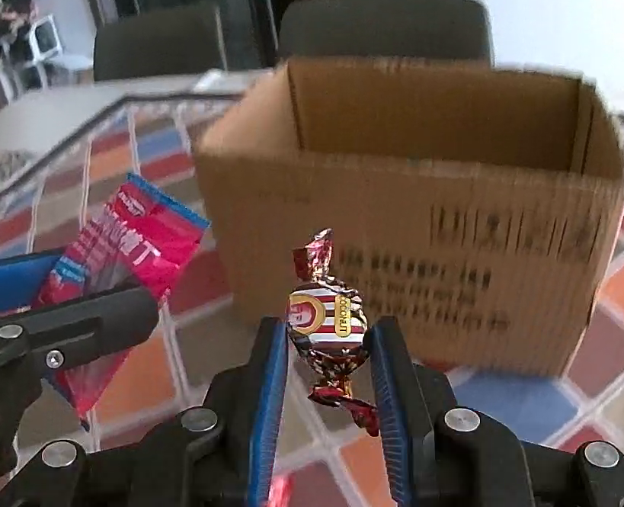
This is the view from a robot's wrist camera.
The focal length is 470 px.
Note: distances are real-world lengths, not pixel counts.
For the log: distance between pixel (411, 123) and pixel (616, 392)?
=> 24.5 cm
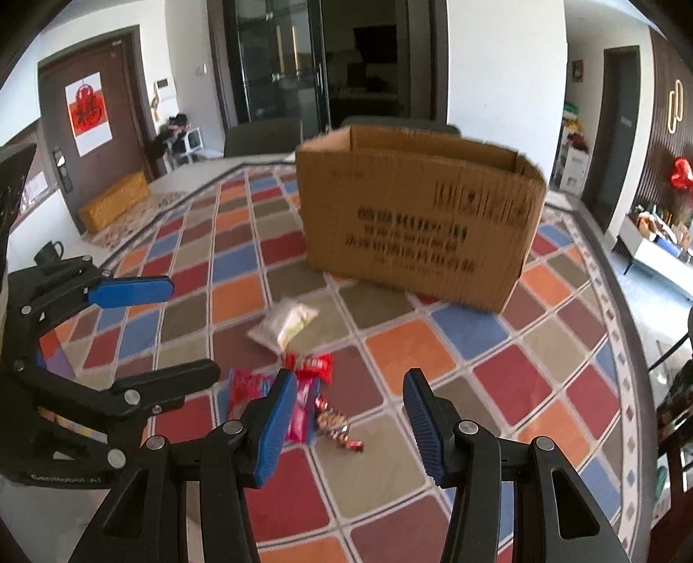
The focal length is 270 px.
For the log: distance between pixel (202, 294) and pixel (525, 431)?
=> 38.8 cm
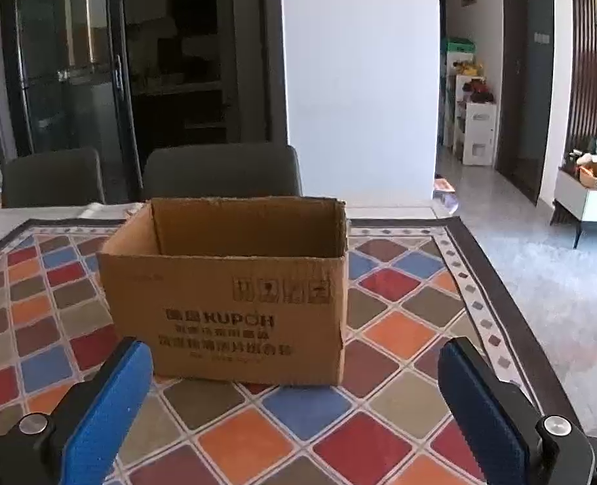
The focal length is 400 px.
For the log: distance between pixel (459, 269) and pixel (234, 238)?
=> 34.3 cm
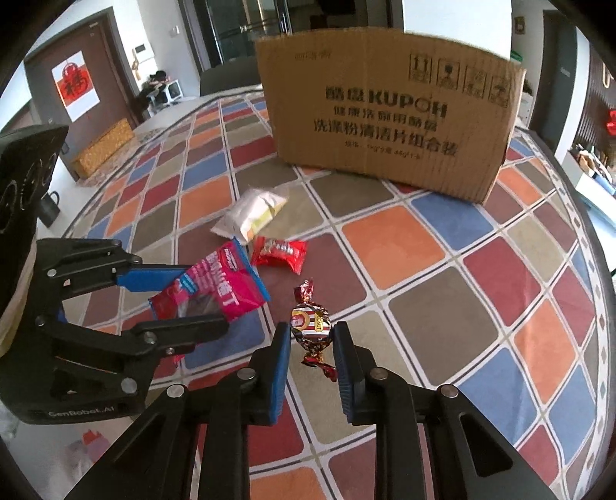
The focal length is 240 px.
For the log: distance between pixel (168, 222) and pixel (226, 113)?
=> 37.7 cm
